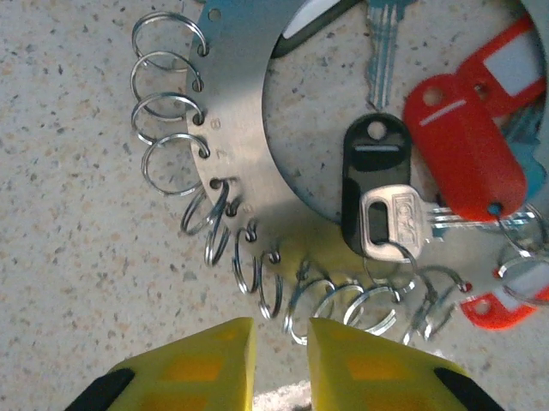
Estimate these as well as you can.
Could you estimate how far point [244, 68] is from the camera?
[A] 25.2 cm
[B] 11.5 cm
B
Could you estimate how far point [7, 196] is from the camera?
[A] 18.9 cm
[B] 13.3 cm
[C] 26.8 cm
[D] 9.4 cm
B
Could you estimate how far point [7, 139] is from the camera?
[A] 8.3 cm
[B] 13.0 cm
B
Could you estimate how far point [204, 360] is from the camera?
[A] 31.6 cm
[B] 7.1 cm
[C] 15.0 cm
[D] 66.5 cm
B
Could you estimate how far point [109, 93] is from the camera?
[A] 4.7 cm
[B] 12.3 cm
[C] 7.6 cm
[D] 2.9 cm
B
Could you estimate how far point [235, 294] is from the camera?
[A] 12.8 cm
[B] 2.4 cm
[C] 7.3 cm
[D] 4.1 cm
A
